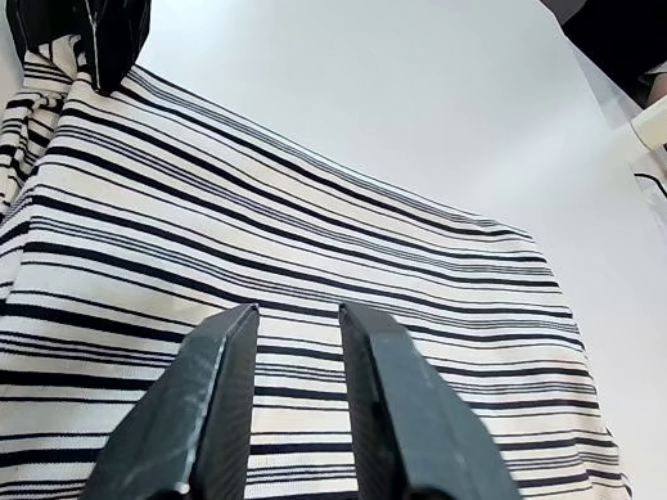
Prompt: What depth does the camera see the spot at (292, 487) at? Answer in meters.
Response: 0.135

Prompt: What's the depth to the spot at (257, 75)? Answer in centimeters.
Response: 24.2

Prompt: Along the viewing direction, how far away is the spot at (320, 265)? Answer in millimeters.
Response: 199

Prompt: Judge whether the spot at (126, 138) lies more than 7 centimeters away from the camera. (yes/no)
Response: Yes

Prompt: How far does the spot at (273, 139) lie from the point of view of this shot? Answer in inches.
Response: 8.7

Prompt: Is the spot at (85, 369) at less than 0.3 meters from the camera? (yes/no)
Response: Yes

